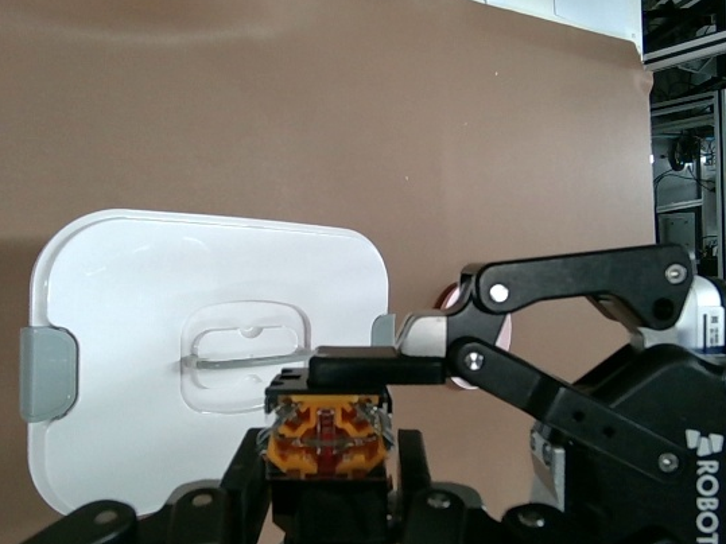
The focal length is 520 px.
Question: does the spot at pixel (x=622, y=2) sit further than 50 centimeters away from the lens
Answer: Yes.

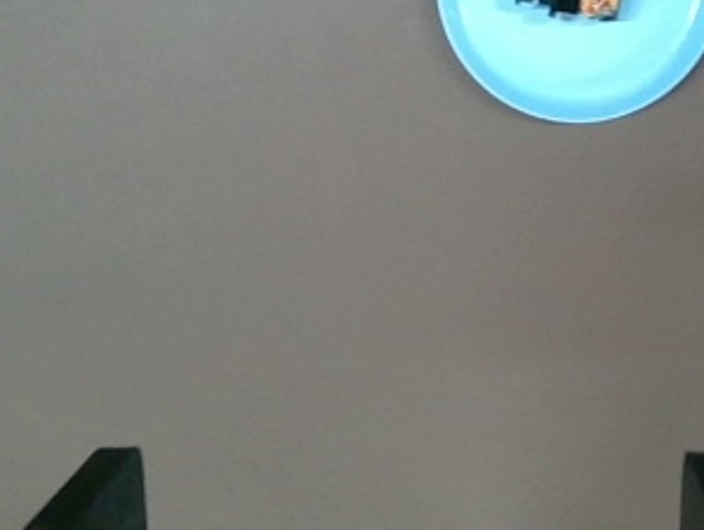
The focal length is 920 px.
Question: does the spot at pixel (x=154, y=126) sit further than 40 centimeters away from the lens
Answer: Yes.

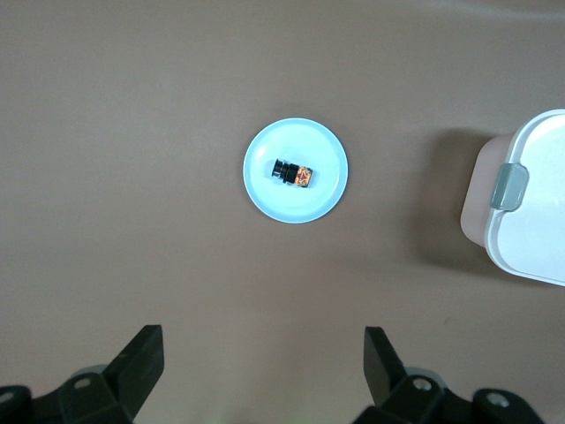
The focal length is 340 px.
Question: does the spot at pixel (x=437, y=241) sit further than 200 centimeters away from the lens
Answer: No.

